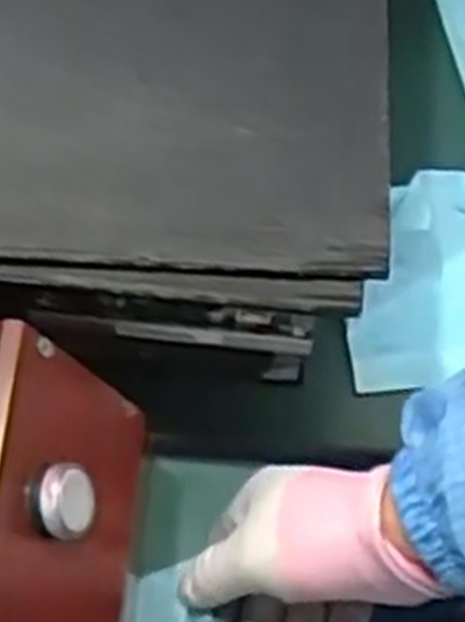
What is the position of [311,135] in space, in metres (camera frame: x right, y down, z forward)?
(0.035, -0.077, 0.508)

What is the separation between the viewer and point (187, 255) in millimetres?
482

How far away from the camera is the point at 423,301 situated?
2.033 ft

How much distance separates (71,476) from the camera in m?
0.436

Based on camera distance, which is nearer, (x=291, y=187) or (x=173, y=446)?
(x=291, y=187)

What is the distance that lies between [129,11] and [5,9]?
2.24 inches

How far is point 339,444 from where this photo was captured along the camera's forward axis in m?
0.599

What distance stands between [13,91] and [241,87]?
0.101 m

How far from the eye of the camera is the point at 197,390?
594 millimetres

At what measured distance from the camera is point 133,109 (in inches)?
20.17

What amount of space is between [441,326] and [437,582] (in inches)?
7.76

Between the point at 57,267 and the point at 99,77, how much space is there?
96 millimetres

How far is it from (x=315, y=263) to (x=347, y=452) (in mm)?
153

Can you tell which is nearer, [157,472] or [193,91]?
[193,91]

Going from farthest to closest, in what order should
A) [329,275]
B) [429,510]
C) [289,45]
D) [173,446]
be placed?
1. [173,446]
2. [289,45]
3. [329,275]
4. [429,510]

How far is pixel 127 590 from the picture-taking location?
1.792ft

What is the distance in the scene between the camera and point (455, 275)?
2.053 feet

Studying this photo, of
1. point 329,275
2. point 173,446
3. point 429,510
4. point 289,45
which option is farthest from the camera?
point 173,446

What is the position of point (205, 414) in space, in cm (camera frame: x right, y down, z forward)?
(-1.4, 5.4, 59.4)

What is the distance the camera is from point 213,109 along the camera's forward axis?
514mm

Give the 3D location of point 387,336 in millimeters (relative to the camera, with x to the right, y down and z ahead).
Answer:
(82, 13, 607)

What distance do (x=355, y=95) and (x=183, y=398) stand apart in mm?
180
